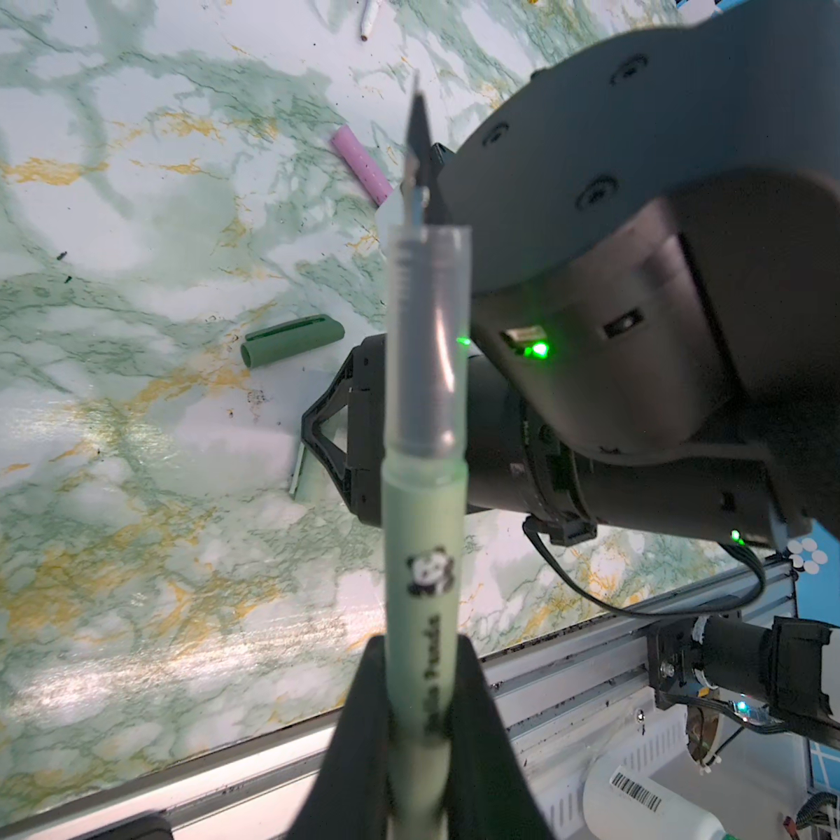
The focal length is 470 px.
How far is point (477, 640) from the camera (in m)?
0.323
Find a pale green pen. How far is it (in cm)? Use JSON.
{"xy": [431, 672], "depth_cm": 6.8}
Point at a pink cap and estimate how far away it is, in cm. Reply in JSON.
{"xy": [347, 144], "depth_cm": 28.6}
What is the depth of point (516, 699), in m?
0.339
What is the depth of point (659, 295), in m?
0.074
